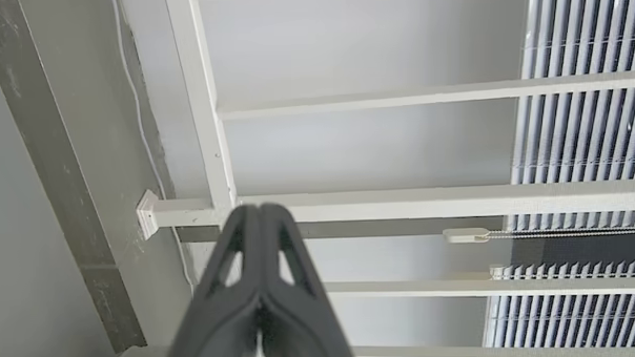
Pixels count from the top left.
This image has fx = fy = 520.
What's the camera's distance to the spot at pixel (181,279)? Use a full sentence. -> The camera sees the spot at pixel (181,279) at a depth of 115.2cm.
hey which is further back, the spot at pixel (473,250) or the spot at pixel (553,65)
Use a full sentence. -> Of the spot at pixel (473,250) and the spot at pixel (553,65), the one sitting further away is the spot at pixel (473,250).
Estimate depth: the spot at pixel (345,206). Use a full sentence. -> The range from the camera to the spot at pixel (345,206) is 92.5cm.
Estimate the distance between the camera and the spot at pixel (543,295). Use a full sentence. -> The distance from the camera to the spot at pixel (543,295) is 101.9cm.
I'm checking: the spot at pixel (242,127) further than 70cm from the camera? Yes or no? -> yes
